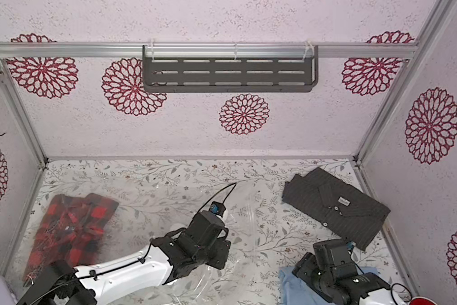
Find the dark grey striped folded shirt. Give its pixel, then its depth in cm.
(329, 200), 109.3 cm
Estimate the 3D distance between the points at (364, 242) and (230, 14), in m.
0.746
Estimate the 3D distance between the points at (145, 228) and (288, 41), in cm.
68.6
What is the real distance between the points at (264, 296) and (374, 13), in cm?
80.5
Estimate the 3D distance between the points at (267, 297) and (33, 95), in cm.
93.2
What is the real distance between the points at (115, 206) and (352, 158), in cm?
89.2
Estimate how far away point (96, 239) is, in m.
1.005
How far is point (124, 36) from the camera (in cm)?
93.2
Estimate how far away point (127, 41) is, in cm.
94.5
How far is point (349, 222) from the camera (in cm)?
103.9
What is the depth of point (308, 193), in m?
1.121
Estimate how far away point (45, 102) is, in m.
1.092
